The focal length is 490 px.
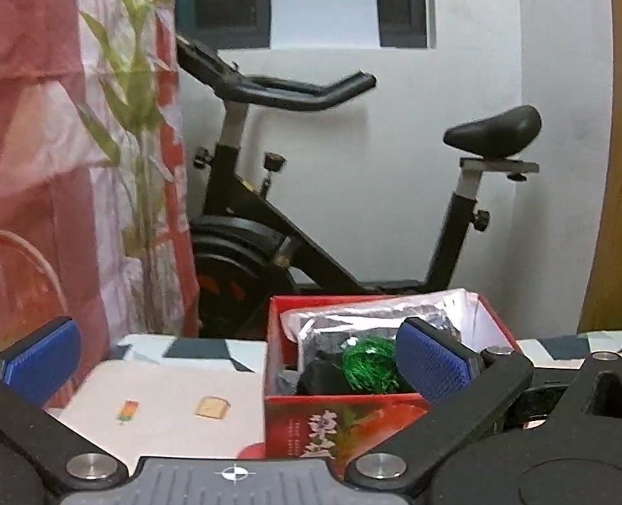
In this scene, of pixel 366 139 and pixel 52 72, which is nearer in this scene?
pixel 52 72

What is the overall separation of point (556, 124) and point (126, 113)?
3.183 feet

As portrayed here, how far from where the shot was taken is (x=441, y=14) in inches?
47.79

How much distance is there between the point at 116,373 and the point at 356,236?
89.2 cm

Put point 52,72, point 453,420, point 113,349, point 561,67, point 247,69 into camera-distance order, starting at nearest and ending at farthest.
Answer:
point 453,420 → point 52,72 → point 113,349 → point 561,67 → point 247,69

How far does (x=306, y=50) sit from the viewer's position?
1.28 m

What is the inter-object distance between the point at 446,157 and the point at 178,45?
805 millimetres

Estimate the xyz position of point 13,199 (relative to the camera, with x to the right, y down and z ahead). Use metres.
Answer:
(-0.317, -0.053, 0.454)

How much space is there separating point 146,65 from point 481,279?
1.16 meters

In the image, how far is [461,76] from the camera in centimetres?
127.6

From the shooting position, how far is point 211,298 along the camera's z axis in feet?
4.00

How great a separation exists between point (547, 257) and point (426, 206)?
39.8 centimetres

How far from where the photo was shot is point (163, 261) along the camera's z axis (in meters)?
0.92

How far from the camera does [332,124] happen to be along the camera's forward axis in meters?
1.34

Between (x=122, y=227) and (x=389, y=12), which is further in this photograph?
(x=389, y=12)

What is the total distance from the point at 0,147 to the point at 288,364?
0.47 meters

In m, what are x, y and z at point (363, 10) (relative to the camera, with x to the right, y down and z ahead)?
(0.177, -0.714, 1.339)

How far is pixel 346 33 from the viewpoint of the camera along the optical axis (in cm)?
135.9

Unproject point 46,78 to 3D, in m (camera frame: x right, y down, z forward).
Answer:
(-0.308, -0.203, 0.489)

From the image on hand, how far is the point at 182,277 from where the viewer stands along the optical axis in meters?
1.01

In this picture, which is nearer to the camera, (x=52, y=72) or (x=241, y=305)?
(x=52, y=72)

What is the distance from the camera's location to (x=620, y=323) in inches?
33.73

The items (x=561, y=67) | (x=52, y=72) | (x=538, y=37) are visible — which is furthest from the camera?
(x=538, y=37)
